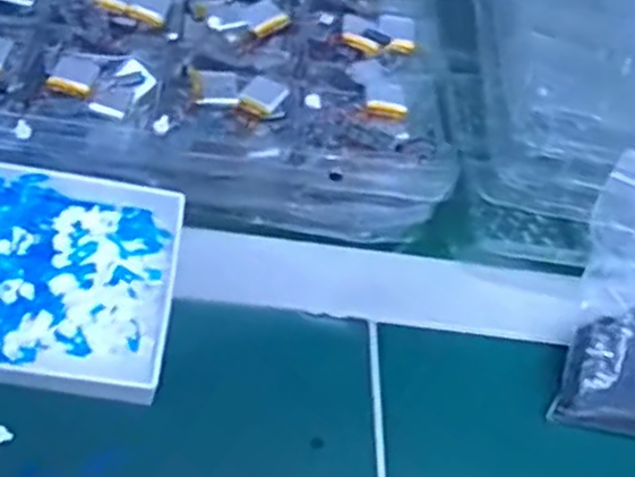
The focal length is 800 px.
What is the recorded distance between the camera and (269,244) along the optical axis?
43.8cm

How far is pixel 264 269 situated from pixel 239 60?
11.3 centimetres

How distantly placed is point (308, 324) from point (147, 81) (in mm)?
150

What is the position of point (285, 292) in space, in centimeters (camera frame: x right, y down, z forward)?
(-1.7, 2.8, 42.3)

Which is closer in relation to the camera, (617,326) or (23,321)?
(23,321)

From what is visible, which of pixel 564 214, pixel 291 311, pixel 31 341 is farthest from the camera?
pixel 564 214

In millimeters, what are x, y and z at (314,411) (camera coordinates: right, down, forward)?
(-3, 80, 394)

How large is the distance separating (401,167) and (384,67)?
7.4cm

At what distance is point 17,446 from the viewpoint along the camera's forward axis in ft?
1.150

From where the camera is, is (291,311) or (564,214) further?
(564,214)

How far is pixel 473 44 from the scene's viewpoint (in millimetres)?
506

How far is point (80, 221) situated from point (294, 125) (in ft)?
0.397

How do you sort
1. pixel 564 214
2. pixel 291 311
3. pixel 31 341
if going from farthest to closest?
1. pixel 564 214
2. pixel 291 311
3. pixel 31 341

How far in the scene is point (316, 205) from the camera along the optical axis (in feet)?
1.400

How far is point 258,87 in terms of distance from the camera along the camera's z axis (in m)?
0.414

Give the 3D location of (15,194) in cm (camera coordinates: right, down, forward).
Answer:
(-15.4, -2.2, 39.2)

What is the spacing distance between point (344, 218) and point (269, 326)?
0.235 feet

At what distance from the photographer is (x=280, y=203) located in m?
0.425

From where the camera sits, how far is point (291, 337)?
41.0cm

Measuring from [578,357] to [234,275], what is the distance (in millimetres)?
174

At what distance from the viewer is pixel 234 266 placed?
42.4 centimetres

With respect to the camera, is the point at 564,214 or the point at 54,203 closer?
the point at 54,203

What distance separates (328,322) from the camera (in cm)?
41.8
